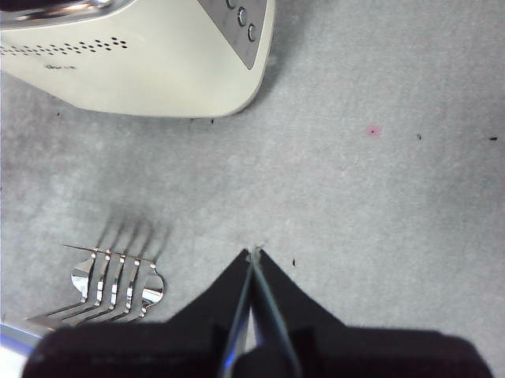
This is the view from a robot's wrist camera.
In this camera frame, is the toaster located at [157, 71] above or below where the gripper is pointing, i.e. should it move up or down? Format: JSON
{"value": "up"}
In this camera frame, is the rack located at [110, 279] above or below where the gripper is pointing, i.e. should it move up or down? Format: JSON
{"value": "down"}
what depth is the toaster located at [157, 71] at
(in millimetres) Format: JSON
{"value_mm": 255}
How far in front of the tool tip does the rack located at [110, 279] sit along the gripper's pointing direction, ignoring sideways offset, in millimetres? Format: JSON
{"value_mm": 192}
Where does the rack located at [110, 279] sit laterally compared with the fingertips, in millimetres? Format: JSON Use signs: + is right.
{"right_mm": -152}
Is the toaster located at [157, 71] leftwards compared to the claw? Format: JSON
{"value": true}
